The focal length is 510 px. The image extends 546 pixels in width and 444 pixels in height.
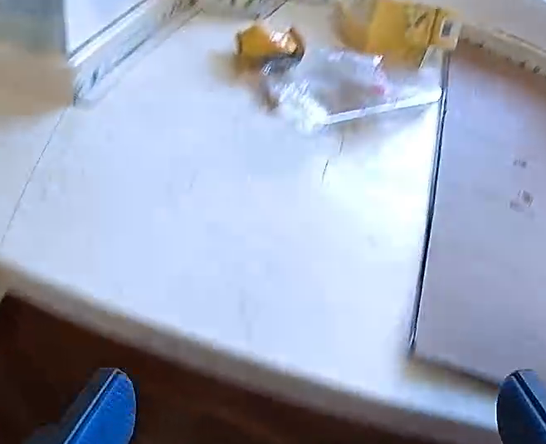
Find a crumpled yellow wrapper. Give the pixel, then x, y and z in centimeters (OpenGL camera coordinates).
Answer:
[267, 45], at (-0.7, 18.0, -50.3)

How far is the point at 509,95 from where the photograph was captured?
56.3 cm

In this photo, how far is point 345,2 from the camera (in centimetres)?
58.7

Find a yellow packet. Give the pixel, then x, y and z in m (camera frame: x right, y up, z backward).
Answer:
[387,24], at (0.124, 0.219, -0.527)

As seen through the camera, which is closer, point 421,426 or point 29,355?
point 421,426

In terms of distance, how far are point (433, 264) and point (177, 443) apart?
1.149 feet

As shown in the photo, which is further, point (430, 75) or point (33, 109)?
point (430, 75)

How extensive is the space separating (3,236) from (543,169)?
1.622 ft

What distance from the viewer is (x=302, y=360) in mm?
307

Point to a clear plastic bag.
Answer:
(342, 86)

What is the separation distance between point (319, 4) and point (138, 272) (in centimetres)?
50.1

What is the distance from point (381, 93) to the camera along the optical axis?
488mm

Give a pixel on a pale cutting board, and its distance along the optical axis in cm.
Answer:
[504, 242], 39.0 cm

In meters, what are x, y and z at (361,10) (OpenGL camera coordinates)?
(0.098, 0.242, -0.544)

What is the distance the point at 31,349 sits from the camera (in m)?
0.44

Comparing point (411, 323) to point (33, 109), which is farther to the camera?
point (33, 109)

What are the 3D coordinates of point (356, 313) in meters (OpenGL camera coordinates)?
(0.055, -0.061, -0.335)

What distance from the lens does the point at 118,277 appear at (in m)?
0.33

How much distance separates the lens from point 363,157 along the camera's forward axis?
0.45 meters

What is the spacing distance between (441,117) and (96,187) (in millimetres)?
346

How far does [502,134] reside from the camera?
0.50 m
